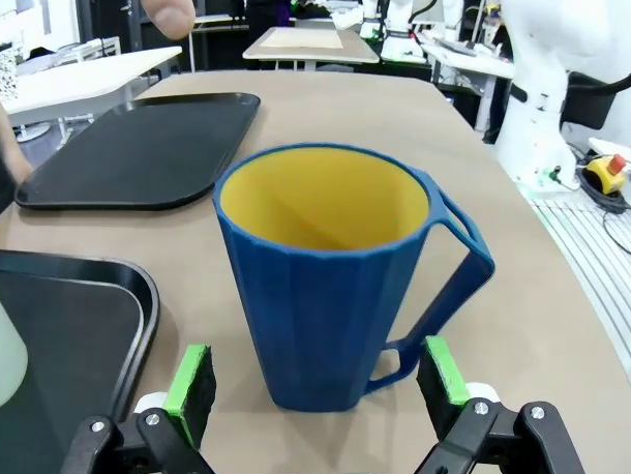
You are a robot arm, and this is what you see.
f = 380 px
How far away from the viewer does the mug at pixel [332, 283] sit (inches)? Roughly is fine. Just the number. 4
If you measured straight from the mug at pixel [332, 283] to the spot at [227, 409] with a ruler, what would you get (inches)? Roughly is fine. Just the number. 5
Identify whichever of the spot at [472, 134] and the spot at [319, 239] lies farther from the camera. spot at [472, 134]
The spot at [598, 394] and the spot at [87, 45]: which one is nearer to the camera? spot at [598, 394]
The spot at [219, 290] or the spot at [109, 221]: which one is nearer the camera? spot at [219, 290]
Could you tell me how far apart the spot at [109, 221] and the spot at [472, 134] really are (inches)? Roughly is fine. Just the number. 19
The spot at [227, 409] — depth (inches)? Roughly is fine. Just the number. 7
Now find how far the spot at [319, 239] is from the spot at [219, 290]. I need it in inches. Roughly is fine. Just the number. 4
